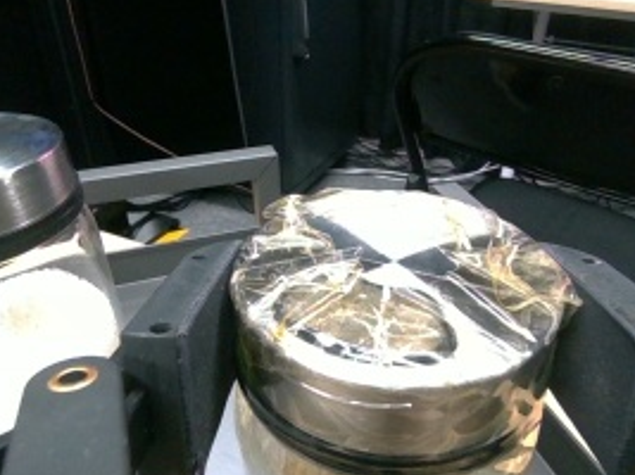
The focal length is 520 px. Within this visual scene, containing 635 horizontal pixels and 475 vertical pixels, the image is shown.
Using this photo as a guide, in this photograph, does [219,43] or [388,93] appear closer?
[219,43]

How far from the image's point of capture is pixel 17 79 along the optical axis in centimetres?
126.1

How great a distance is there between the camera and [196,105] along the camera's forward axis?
1417 millimetres

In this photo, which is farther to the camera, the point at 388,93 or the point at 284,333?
the point at 388,93

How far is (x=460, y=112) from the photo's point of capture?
771 millimetres

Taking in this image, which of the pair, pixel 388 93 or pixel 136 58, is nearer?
pixel 136 58

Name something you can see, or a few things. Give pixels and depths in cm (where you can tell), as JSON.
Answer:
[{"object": "jar", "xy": [398, 314]}, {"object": "raised handle bar", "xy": [184, 174], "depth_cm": 24.3}]

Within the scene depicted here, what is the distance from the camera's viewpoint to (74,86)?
1333 millimetres

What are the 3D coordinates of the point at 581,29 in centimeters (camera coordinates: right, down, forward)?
(81.9, -64.6, 156.2)

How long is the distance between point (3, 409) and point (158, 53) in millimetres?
1383

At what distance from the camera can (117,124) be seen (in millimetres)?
1470

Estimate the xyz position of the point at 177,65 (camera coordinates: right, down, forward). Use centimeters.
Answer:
(-36.5, -45.1, 137.2)

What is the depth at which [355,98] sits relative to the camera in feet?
7.070

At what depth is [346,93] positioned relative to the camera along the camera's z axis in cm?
204.1

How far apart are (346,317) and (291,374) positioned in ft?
0.036

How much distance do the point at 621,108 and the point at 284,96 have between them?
1.035m

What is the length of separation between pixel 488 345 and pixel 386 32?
7.038ft

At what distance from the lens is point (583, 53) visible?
1.775ft
